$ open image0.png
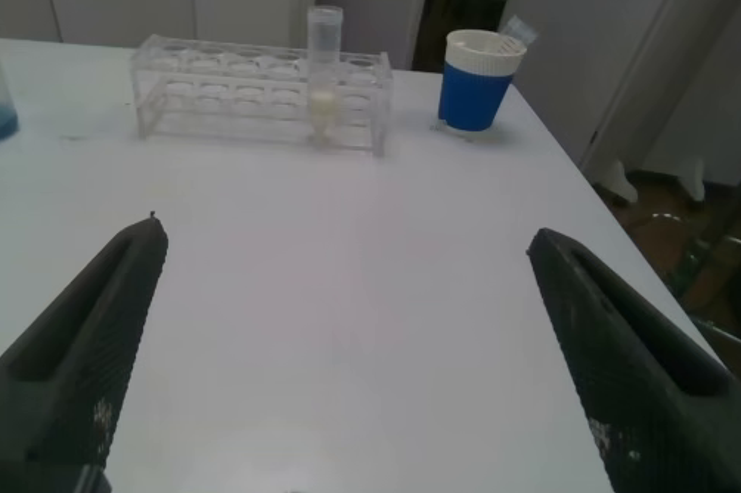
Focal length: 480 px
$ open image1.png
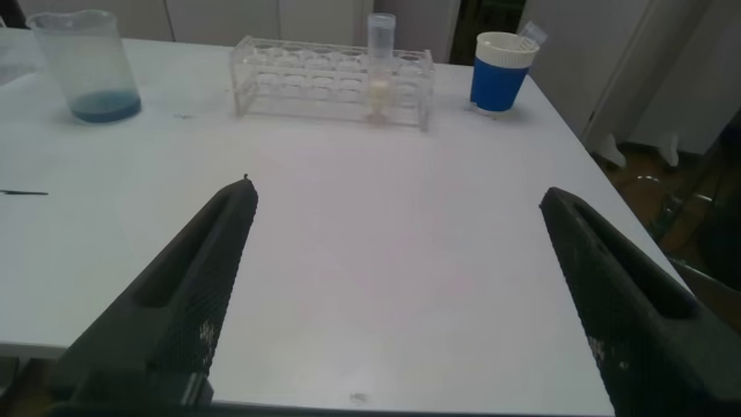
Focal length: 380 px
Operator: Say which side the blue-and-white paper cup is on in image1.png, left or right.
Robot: right
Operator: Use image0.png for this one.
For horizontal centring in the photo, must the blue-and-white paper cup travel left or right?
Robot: left
